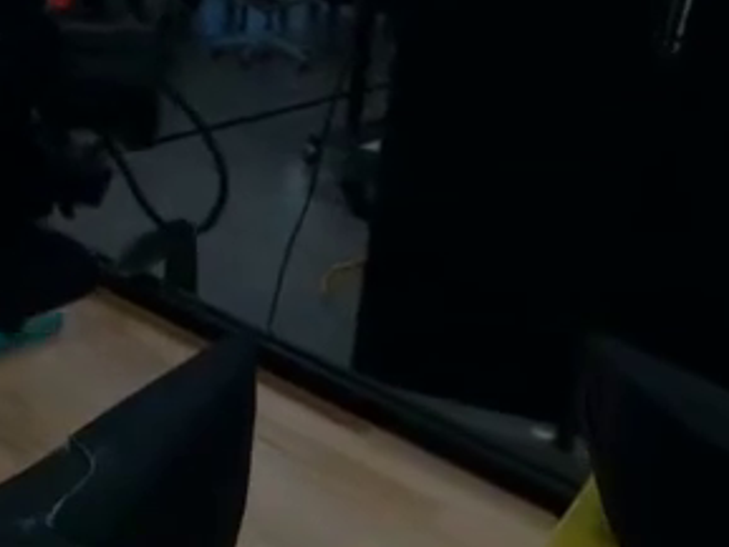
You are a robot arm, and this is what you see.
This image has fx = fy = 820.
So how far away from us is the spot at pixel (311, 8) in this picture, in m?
It's roughly 4.738 metres from the lens.
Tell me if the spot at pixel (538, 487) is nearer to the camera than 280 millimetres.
no
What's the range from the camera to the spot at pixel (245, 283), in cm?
The depth is 241.0 centimetres.
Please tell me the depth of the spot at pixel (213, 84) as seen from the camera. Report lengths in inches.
Estimated at 170.7 inches.
